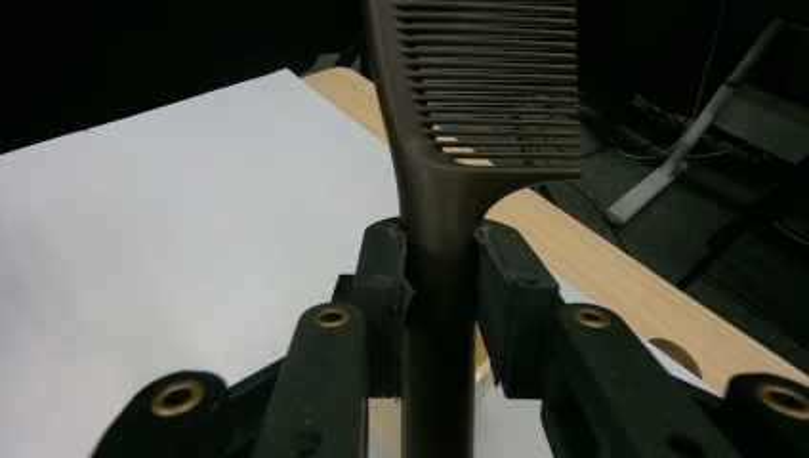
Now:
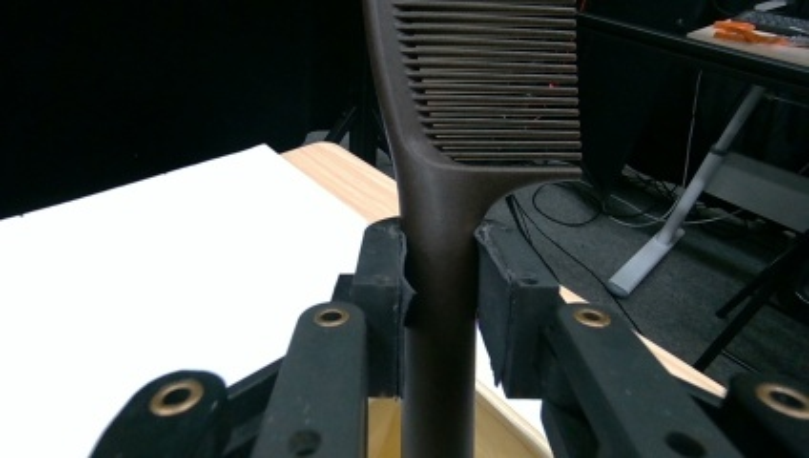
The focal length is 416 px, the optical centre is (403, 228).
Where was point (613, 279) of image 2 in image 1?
[611, 209]
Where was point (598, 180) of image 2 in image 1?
[607, 110]
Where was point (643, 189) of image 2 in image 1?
[654, 121]
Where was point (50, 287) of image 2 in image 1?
[122, 191]
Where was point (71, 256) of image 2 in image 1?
[134, 167]
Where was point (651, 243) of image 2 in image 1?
[653, 175]
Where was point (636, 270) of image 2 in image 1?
[634, 200]
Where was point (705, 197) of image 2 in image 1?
[712, 130]
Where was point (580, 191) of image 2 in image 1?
[589, 122]
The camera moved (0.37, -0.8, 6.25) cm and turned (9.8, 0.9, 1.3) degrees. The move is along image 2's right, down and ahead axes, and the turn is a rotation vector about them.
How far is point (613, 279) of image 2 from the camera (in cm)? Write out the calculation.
Match in image 1: (611, 209)
Lens distortion: small
With the camera's turn undone = (611, 209) rotated by (-9.8, -0.9, -1.3) degrees = (604, 276)
Disparity in x = 604 − 613 = -9 px, too small to triangulate
Depth by eye ≈ 126.3 cm
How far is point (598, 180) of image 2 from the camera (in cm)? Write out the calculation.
Match in image 1: (607, 110)
Lens distortion: small
With the camera's turn undone = (607, 110) rotated by (-9.8, -0.9, -1.3) degrees = (591, 180)
Disparity in x = 591 − 598 = -7 px, too small to triangulate
Depth by eye ≈ 151.2 cm
